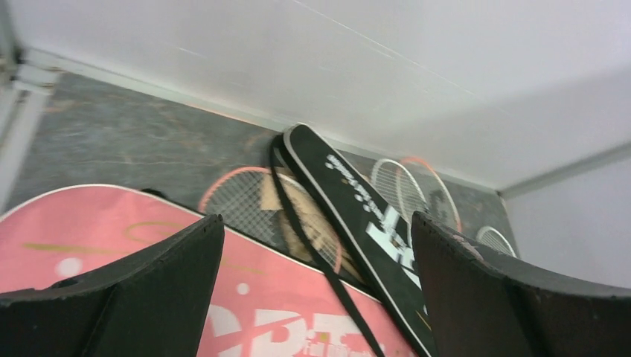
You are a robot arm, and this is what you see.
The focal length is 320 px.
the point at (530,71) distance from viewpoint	54.9 cm
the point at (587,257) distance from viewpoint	81.4 cm
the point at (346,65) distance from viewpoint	52.0 cm
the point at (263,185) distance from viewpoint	51.0 cm
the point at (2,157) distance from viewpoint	38.4 cm
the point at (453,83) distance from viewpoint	56.9 cm
